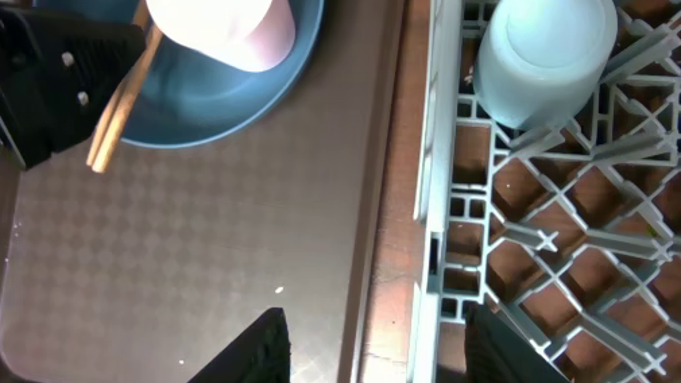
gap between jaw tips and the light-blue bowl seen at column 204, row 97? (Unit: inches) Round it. 11 inches.
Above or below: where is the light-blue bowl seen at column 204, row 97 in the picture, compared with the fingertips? Above.
